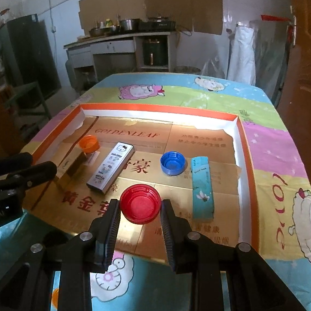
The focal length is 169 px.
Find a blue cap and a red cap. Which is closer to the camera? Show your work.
Blue cap: pixel (172, 163), depth ~ 21.0 cm
Red cap: pixel (140, 204), depth ~ 12.5 cm
Compare the depths: 12.5 < 21.0
Answer: red cap
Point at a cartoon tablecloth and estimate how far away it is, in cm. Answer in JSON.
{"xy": [172, 94], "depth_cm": 37.4}
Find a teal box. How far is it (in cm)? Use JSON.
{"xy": [202, 189], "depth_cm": 17.1}
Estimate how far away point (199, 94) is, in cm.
35.9
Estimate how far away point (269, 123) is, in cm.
27.5
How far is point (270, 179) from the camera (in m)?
0.18
